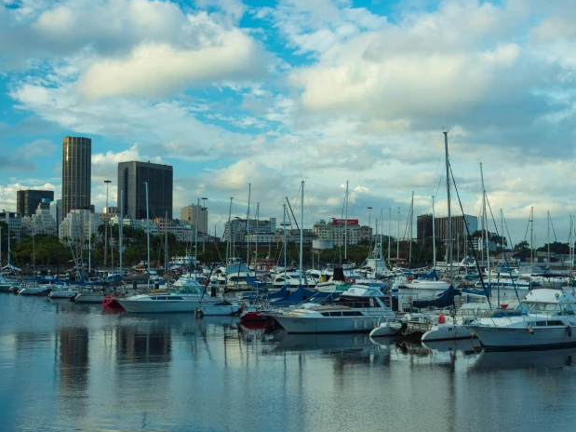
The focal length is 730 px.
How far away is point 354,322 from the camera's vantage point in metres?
45.5

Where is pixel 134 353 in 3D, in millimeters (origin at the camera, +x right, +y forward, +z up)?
(-7769, 37011, -6957)

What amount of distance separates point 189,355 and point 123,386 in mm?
9495

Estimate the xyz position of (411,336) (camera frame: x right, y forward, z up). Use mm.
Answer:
(7364, 43111, -7177)

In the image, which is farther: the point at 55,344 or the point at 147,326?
the point at 147,326

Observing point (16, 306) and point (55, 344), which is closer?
point (55, 344)

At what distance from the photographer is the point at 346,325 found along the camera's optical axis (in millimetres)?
45176

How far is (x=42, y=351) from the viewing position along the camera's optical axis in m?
37.7

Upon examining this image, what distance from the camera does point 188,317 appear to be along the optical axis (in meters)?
60.2

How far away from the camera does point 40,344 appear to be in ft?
135

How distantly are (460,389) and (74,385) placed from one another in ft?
46.5

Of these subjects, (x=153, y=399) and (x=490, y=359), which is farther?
(x=490, y=359)

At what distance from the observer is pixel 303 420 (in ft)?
69.8

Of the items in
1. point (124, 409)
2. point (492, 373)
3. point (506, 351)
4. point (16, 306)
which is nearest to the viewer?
point (124, 409)

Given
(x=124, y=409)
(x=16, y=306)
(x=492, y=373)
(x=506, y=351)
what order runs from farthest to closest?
(x=16, y=306) > (x=506, y=351) > (x=492, y=373) > (x=124, y=409)

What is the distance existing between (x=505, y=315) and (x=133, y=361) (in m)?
19.7

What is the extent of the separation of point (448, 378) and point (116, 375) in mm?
13355

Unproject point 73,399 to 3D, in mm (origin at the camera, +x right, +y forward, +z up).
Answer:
(-7129, 24284, -6103)

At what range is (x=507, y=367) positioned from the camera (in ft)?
105

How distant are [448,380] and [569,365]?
7755 mm

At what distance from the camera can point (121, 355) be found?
36116 millimetres

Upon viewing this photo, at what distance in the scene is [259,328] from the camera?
1966 inches

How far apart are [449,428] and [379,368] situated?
38.4 ft
